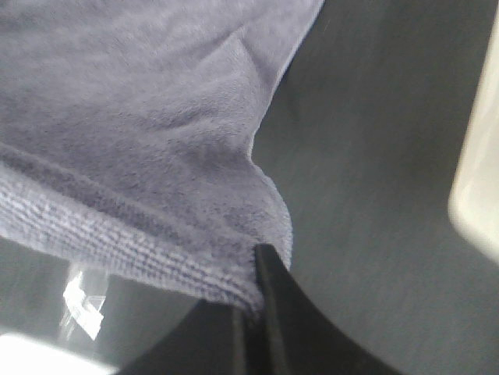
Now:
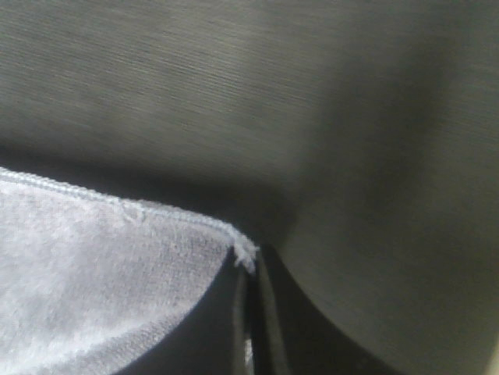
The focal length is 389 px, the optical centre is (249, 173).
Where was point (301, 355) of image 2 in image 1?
on the gripper
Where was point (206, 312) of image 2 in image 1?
on the gripper
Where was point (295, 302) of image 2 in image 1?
on the gripper
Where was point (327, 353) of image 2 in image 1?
on the gripper
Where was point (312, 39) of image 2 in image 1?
out of view
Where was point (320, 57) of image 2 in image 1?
out of view
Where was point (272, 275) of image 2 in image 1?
on the gripper
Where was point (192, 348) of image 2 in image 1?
on the gripper
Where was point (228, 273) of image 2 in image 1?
on the gripper
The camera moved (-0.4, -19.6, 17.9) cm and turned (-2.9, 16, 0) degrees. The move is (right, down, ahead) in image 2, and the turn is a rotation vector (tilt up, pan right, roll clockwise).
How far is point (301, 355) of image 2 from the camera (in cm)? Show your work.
In image 1: it moves with the camera, so can't triangulate
Depth by eye ≈ 6.5 cm
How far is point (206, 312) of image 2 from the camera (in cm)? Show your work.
In image 1: it moves with the camera, so can't triangulate
Depth by eye ≈ 8.0 cm
